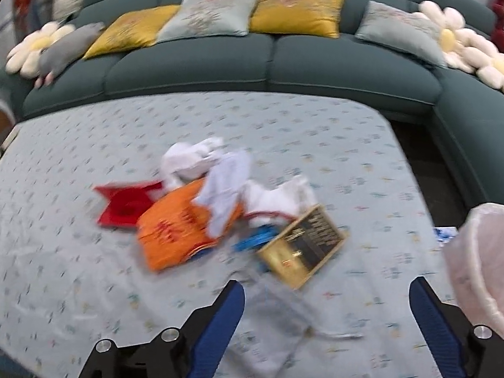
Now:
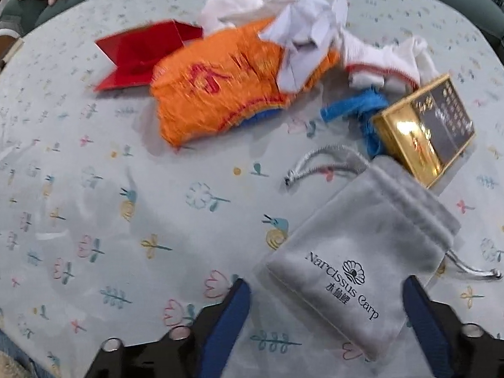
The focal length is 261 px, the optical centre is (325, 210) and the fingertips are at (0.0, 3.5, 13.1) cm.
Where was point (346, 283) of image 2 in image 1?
[245, 343]
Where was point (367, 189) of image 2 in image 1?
[256, 294]
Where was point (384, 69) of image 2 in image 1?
[271, 212]
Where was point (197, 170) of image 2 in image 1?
[170, 285]
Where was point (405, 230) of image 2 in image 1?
[281, 314]
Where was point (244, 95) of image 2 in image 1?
[190, 242]
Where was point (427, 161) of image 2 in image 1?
[296, 272]
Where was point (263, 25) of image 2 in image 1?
[198, 186]
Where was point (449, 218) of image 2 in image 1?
[308, 306]
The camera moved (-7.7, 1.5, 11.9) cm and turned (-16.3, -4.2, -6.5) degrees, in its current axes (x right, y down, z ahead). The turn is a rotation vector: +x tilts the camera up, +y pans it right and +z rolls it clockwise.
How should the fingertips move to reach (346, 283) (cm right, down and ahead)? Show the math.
Same point in image 1: (245, 343)
Lens distortion: too large to triangulate
Estimated depth ≈ 12.3 cm
Right of the camera = (x − centre x) × depth / focal length = (346 − 325) × 12.3 / 261 = 1.0 cm
Down from the camera = (y − centre y) × depth / focal length = (283 − 210) × 12.3 / 261 = 3.4 cm
Offset = (right, down, depth) − fingertips = (1.0, 3.4, 12.3) − (0.0, 3.5, 13.1) = (1.0, -0.1, -0.8) cm
If I closed now, would that point be between the fingertips? yes
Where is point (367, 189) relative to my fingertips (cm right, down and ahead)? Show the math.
Same point in image 1: (256, 294)
Lens distortion: small
Corrected for the turn = (256, 294) rotated by (16.3, 4.2, 6.5) degrees = (274, 210)
Shift in x = 274 − 367 = -93 px
Pixels from centre = 274 − 325 = -51 px
Depth = (focal length × move right − pixels from centre × move ahead) / shift = (261 × (-7.7) − (-51) × 11.9) / (-93) = (-2009.7 − (-606.9)) / (-93) = -1402.8 / (-93) = 15.1 cm
Right of the camera = (x − centre x) × depth / focal length = (367 − 325) × 15.1 / 261 = 2.4 cm
Down from the camera = (y − centre y) × depth / focal length = (189 − 210) × 15.1 / 261 = -1.2 cm
Offset = (right, down, depth) − fingertips = (2.4, -1.2, 15.1) − (0.0, 3.5, 13.1) = (2.4, -4.7, 2.0) cm
If I closed now, would that point be between the fingertips? no
